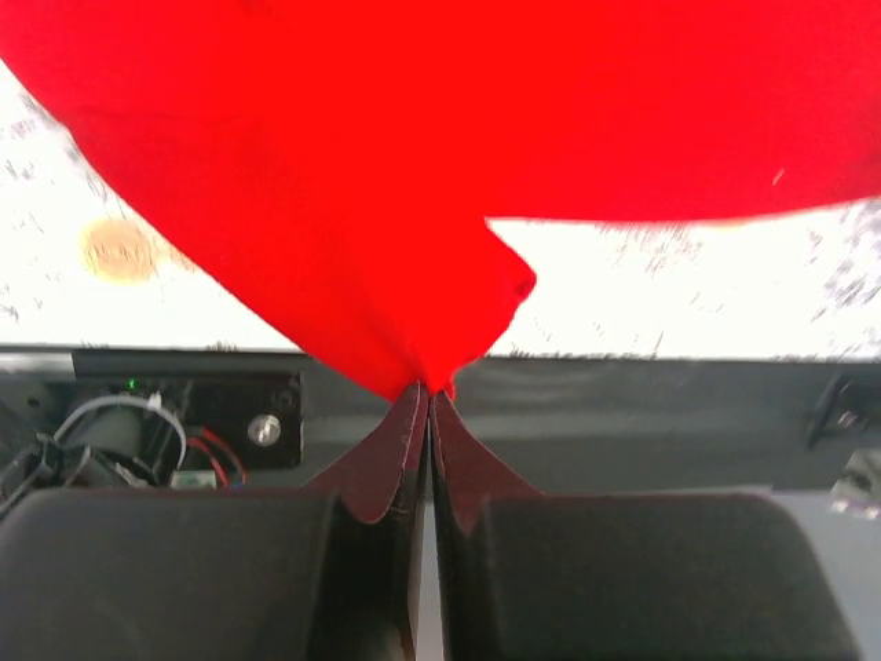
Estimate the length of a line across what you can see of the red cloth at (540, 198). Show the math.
True span ≈ 43.0 cm
Edges: (125, 198), (851, 198)
Apparent span = 851 − 125 = 726 px
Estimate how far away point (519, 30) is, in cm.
26.4
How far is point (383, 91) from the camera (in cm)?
26.8
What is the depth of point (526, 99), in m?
0.279
